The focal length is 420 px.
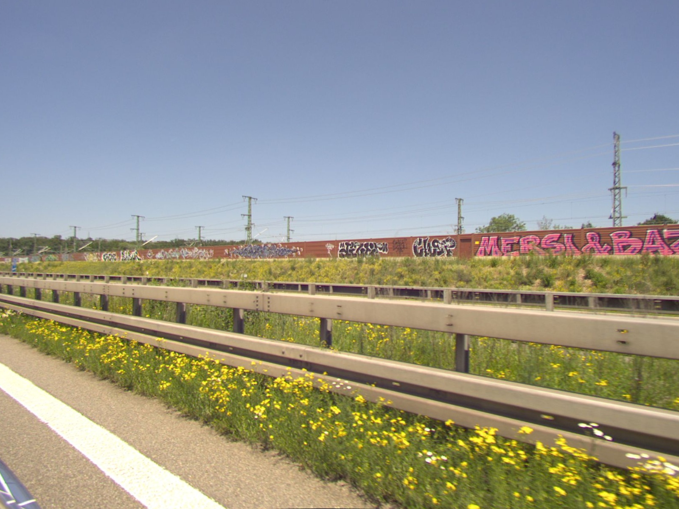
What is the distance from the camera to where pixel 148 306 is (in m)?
8.20

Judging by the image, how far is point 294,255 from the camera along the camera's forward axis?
2093 inches

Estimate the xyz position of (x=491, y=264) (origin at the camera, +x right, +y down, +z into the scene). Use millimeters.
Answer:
(12574, 807, 35411)

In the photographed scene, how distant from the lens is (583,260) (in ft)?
102

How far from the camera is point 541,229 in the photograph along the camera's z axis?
114 feet

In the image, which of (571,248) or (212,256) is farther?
(212,256)

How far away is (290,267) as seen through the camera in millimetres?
48447

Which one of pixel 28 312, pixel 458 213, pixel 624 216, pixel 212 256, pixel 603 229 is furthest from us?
pixel 458 213

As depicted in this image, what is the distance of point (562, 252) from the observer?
105 ft

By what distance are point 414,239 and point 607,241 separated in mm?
16147

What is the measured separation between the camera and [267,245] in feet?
186

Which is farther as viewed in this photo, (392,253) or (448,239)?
(392,253)

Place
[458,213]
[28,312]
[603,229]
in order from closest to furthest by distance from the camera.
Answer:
[28,312]
[603,229]
[458,213]

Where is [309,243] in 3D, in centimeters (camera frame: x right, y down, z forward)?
(-367, -127, 5152)

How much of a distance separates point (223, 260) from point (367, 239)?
2684 cm

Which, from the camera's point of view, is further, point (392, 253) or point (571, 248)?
point (392, 253)

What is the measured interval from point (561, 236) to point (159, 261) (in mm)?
65468

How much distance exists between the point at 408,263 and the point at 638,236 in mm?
17580

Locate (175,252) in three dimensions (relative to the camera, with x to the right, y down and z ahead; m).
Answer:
(-28.19, -0.32, 72.15)

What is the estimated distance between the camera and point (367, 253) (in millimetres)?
45808

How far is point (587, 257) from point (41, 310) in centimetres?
3290

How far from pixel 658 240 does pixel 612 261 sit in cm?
337

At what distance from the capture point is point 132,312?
9.02m
